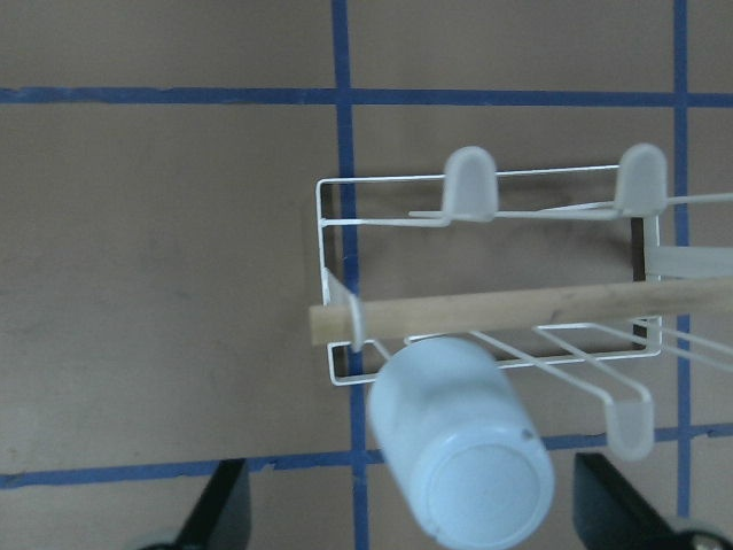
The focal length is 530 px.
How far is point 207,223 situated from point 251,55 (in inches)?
4.27

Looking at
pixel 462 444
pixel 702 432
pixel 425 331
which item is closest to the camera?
pixel 425 331

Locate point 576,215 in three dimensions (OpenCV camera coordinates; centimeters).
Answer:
(14.1, -4.0, 35.9)

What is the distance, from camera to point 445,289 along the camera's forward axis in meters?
0.358

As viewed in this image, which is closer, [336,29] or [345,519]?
[336,29]

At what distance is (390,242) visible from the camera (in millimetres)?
351

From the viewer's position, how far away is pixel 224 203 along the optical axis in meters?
0.339

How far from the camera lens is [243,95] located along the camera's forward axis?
0.334m

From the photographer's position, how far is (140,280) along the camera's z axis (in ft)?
1.104

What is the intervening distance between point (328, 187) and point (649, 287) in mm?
209

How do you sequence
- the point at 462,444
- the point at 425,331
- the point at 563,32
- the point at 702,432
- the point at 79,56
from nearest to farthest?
the point at 425,331 → the point at 462,444 → the point at 79,56 → the point at 563,32 → the point at 702,432

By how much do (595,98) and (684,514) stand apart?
1.013 feet

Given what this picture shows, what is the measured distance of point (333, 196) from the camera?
1.134 ft

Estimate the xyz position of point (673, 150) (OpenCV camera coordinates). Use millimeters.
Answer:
(214, -86, 369)

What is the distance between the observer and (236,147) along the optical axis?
33.7cm

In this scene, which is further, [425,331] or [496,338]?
[496,338]

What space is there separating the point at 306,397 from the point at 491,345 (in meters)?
0.130

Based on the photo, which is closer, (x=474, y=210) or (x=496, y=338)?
(x=474, y=210)

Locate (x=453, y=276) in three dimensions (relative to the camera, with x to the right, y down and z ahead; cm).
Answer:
(5.9, 0.1, 35.8)

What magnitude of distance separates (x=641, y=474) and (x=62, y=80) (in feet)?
1.538

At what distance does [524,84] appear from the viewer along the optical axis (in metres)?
0.354

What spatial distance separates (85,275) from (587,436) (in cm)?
35.4

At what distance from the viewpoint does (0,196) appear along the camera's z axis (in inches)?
12.73
